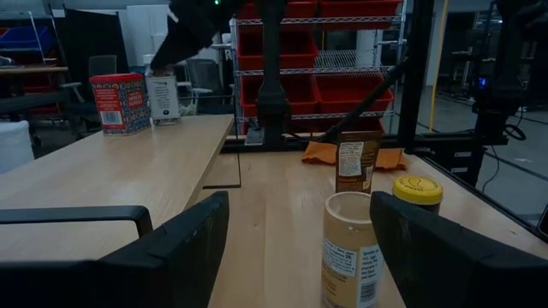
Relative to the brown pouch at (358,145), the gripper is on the left.
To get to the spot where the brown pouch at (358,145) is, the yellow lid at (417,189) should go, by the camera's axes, 1.4 centimetres left, 5.3 centimetres up and 16.7 centimetres forward.
